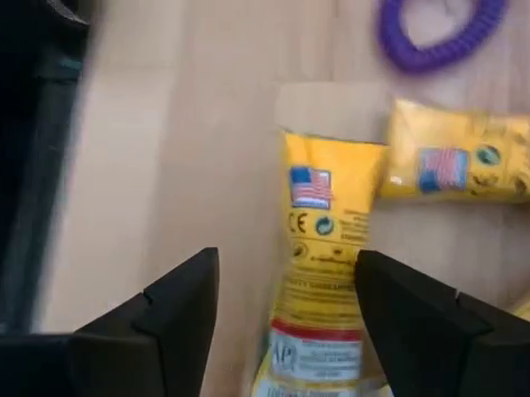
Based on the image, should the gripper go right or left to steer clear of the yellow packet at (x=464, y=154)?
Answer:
Left
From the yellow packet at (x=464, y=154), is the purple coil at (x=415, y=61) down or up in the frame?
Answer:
Up
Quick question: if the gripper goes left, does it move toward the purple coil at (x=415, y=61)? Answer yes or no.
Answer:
No
